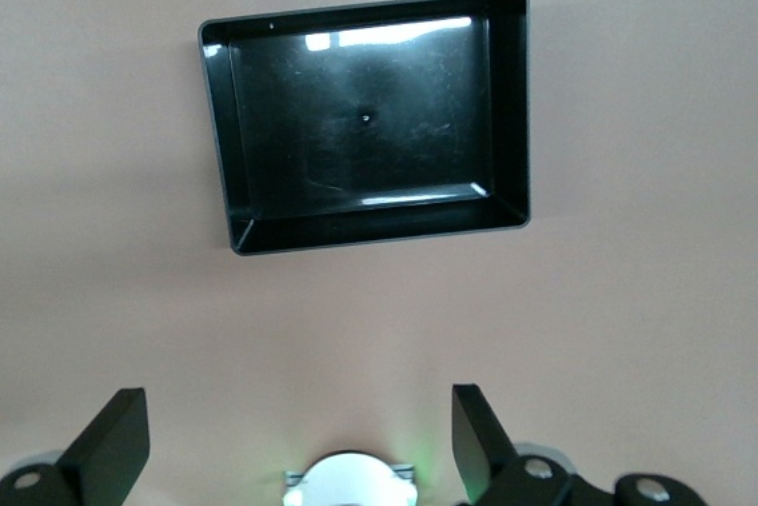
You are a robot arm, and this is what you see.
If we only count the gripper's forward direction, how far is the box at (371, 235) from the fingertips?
40.4 cm

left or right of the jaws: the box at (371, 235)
right

